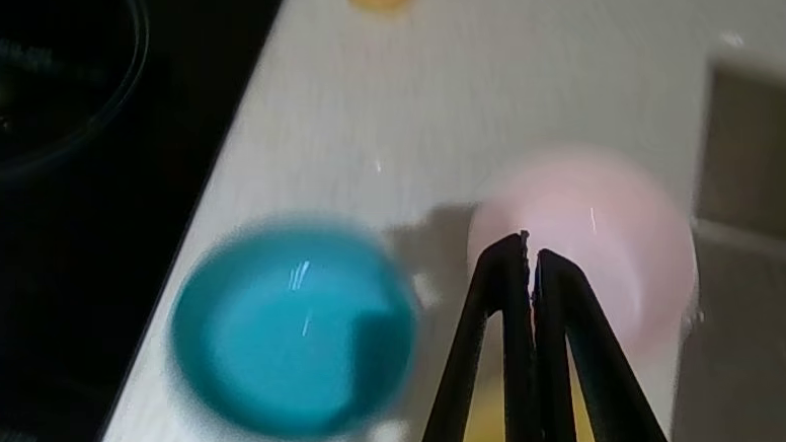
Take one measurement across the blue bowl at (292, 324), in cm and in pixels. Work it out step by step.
True span: about 10.3 cm
Edges: (292, 221), (292, 438)
Span in pixels = 438 - 221 = 217 px
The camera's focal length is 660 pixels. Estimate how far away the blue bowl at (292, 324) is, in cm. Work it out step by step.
Distance from the camera = focal length * true span / span in pixels = 660 * 10.3 / 217 = 31.3 cm
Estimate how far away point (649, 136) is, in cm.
40.1
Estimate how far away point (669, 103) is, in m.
0.413
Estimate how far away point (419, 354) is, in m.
0.323
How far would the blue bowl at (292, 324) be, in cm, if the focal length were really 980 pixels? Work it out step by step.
Distance from the camera = focal length * true span / span in pixels = 980 * 10.3 / 217 = 46.5 cm
